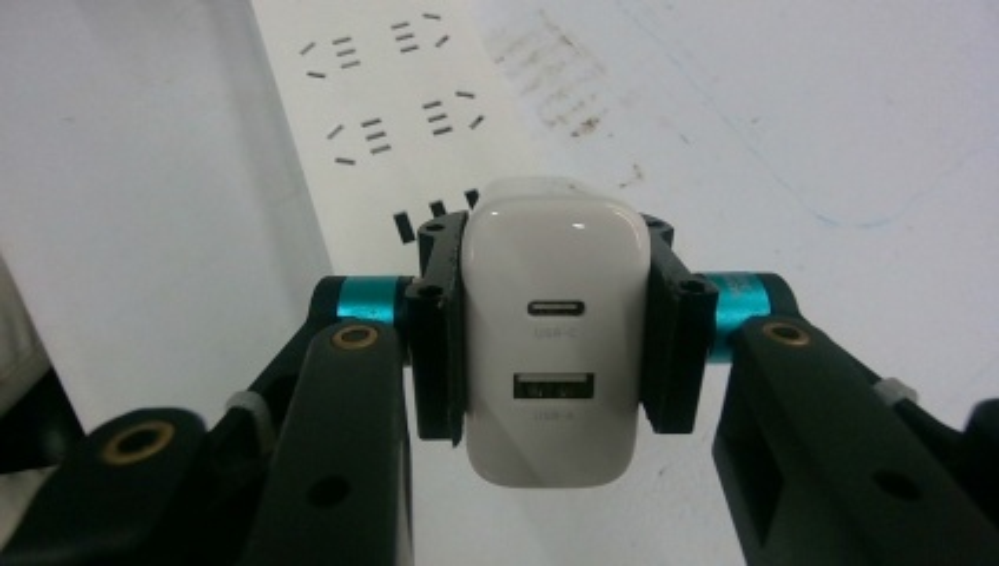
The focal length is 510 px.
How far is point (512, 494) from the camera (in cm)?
19.0
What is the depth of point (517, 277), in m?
0.093
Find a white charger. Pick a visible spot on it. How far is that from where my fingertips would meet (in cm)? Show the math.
Where the fingertips would meet: pixel (539, 312), depth ≈ 11.2 cm
White charger: pixel (554, 343), depth ≈ 9.5 cm
Forward = object depth − fingertip depth = 9.5 − 11.2 = -1.7 cm
Right of the fingertips ≈ 0.2 cm
Down from the fingertips ≈ 0.5 cm
Distance = √(forward² + right² + down²) = √((-1.7)² + 0.2² + 0.5²) = 1.8 cm
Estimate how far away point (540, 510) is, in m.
0.189
